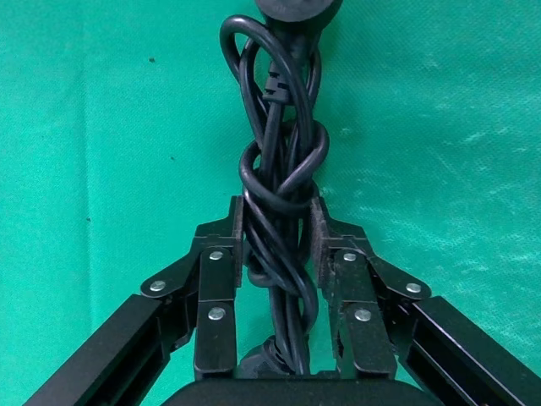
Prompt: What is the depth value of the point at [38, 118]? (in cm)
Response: The depth is 22.1 centimeters.

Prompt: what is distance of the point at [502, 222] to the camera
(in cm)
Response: 16.9 centimeters or so.

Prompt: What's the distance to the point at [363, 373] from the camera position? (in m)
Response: 0.083 meters, roughly.

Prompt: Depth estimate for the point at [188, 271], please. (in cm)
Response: Looks like 11.8 centimeters.

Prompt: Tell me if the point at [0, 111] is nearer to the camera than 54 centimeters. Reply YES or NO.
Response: YES.

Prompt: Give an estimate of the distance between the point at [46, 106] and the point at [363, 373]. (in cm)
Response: It comes to 22.9 centimeters.

